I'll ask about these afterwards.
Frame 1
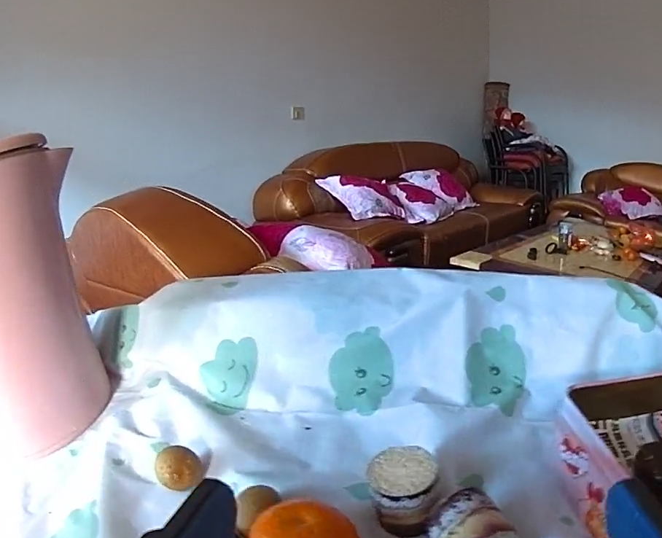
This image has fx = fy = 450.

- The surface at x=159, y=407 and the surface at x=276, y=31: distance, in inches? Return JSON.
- {"value_in": 111.6}
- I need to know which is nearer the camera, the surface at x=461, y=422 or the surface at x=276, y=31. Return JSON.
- {"value": "surface at x=461, y=422"}
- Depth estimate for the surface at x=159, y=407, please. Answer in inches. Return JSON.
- {"value_in": 11.2}
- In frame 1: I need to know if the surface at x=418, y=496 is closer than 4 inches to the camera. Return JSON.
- {"value": false}
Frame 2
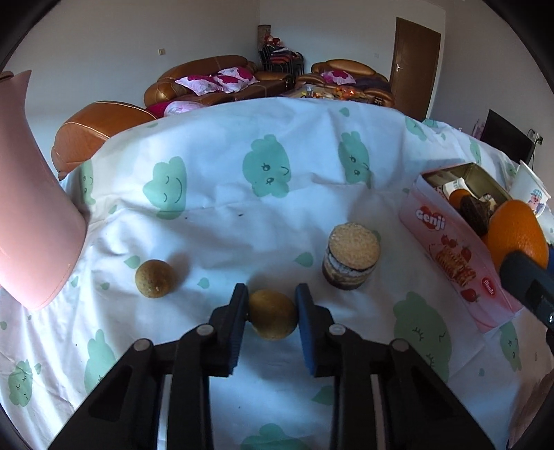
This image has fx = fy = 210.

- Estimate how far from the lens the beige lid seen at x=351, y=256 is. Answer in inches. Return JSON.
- {"value_in": 4.4}
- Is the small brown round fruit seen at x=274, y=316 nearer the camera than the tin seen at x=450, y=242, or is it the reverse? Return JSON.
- {"value": "small brown round fruit"}
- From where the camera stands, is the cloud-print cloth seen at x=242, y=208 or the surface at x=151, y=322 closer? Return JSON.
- {"value": "surface at x=151, y=322"}
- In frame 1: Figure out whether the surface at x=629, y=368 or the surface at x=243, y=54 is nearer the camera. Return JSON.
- {"value": "surface at x=629, y=368"}
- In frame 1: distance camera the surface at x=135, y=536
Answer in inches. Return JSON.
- {"value_in": 7.1}
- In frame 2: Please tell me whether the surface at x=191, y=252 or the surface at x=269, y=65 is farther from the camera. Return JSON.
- {"value": "surface at x=269, y=65"}
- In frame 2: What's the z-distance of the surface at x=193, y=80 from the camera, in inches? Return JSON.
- {"value_in": 64.4}
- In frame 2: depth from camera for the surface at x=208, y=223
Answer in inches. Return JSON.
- {"value_in": 6.6}
